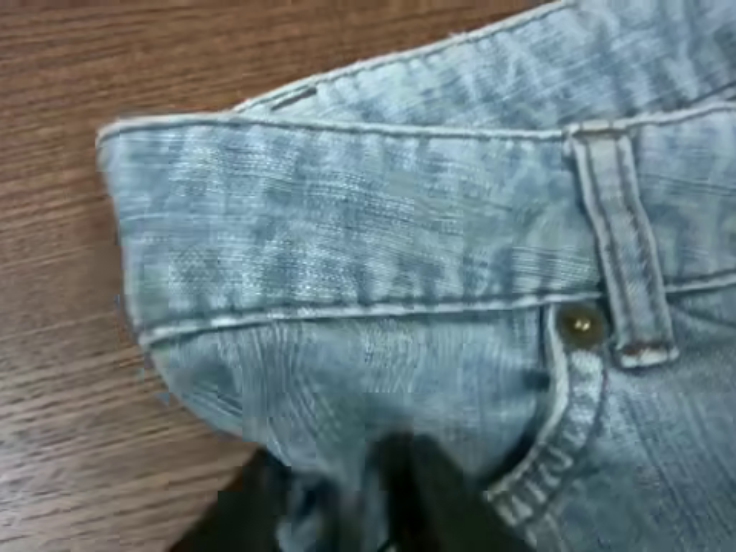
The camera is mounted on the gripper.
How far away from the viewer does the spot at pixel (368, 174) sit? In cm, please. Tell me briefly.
Its depth is about 10.1cm.
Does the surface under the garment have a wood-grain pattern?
Yes, it does.
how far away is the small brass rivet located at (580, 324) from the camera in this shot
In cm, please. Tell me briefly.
Estimated at 10.1cm.
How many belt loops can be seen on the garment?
One belt loop.
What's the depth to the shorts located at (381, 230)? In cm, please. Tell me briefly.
Maybe 9.9cm.
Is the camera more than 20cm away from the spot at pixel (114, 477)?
No
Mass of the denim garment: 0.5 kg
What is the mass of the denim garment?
The denim garment has a mass of 0.5 kg.
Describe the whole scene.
A light blue denim garment lies on a brown wood-grain surface, with its waistband, a belt loop and a riveted pocket edge in view. Dark, blurry gripper fingers reach in from the bottom of the photo.
